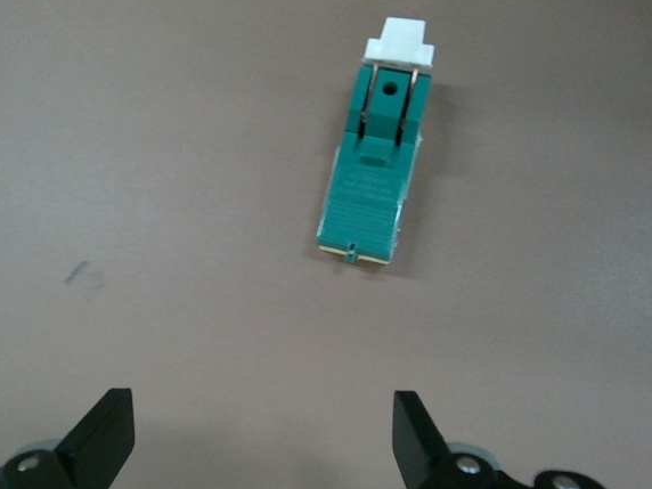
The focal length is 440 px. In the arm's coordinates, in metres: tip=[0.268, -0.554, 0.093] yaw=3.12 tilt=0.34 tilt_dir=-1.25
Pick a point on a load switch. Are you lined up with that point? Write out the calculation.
Load switch: at (373, 164)
Going straight down, the gripper lands at: (295, 392)
Error right in the image ~ 0.052 m
Error up in the image ~ 0.127 m
Image right, in the arm's axes = (cos(yaw), sin(yaw)) = (cos(3.12), sin(3.12)) = (-1.000, 0.022)
Image up, in the arm's axes = (-sin(yaw), cos(yaw)) = (-0.022, -1.000)
Move = error right * image right + error up * image up = 0.052 * (-1.000, 0.022) + 0.127 * (-0.022, -1.000) = (-0.055, -0.126) m
Goal = tip + move = (0.268, -0.554) + (-0.055, -0.126) = (0.213, -0.680) m
Distance to move = sqrt((-0.055)**2 + (-0.126)**2) = 0.137 m
Lined up (within 0.02 m)? 0.137 >= 0.02, so no
